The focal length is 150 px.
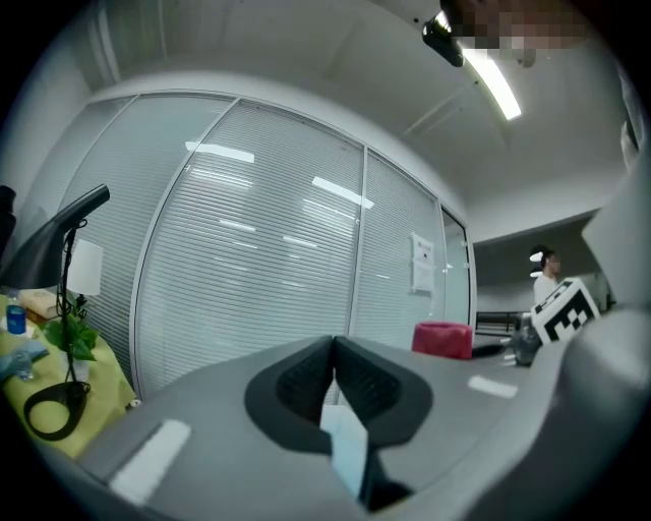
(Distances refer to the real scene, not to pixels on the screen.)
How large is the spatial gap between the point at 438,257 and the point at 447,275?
8.90 inches

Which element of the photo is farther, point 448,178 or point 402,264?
point 448,178

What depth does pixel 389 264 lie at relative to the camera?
40.76 inches

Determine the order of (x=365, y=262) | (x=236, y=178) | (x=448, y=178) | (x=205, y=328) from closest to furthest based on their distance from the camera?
(x=205, y=328)
(x=236, y=178)
(x=365, y=262)
(x=448, y=178)

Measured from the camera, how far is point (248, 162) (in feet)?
2.40

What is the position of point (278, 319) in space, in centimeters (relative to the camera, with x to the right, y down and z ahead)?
(-23.4, 29.1, 70.2)

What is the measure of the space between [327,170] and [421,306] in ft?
4.23

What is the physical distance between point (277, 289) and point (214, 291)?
0.974ft

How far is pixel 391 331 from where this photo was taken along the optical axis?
0.98 meters

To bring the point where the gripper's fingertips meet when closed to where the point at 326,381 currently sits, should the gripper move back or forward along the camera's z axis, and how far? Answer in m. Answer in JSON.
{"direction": "back", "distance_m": 0.022}

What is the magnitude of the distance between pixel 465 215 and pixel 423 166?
3.819 ft

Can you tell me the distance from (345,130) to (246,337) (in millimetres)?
1589

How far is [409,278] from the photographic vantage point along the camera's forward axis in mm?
1110

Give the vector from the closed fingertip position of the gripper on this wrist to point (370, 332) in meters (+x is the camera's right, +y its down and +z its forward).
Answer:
(0.276, 0.411, 0.794)

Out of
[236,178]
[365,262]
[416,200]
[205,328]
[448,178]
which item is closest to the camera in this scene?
[205,328]

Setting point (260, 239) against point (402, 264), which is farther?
point (402, 264)

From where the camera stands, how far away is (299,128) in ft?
2.93

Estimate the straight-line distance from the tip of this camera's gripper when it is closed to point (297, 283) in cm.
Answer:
67.5

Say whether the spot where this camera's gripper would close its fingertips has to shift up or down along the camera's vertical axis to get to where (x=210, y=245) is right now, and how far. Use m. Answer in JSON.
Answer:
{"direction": "up", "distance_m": 0.118}

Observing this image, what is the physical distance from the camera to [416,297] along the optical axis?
112.5cm

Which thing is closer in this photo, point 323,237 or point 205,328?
point 205,328

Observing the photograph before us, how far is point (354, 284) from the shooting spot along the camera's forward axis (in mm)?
893

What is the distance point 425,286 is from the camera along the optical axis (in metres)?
1.19

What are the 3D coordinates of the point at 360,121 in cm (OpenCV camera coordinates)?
(33.7, -135.9, 118.4)

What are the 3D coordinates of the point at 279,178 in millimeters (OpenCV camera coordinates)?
(-267, -461, 791)

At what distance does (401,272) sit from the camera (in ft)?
3.54

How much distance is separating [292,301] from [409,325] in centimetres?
92.9
